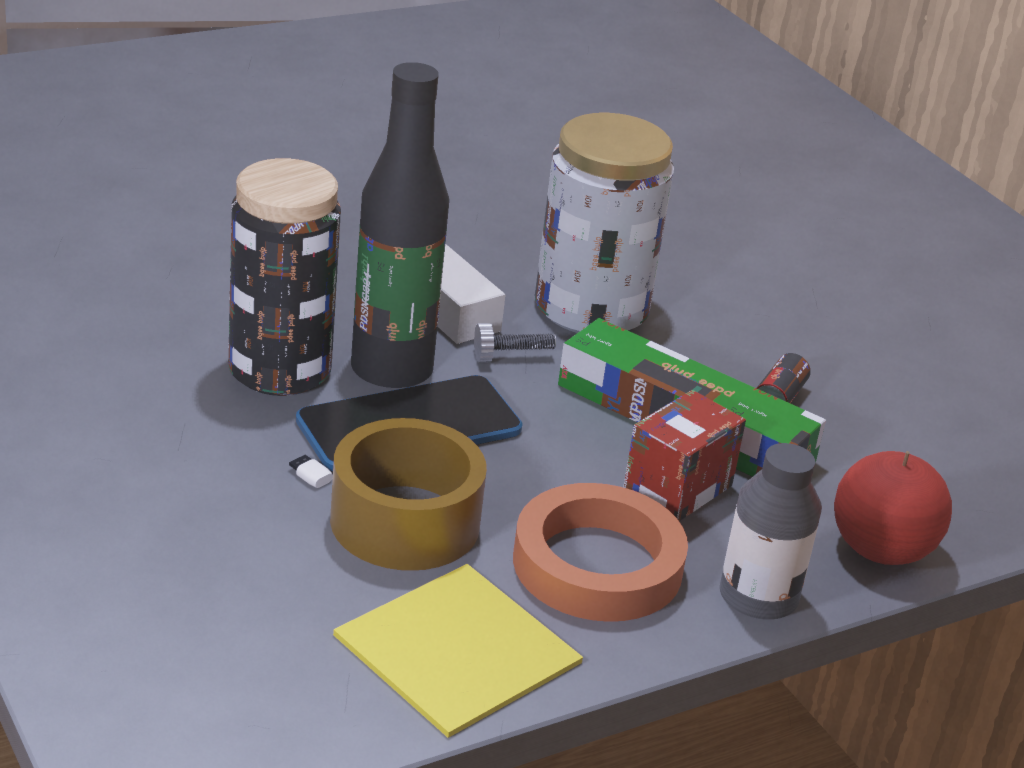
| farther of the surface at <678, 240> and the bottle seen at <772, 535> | the surface at <678, 240> |
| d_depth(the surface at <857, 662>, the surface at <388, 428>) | 0.8 m |
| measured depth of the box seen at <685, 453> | 1.2 m |
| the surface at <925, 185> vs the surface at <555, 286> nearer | the surface at <555, 286> |
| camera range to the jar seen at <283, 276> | 1.3 m |
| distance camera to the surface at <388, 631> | 1.1 m |
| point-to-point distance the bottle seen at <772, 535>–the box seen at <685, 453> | 0.1 m |
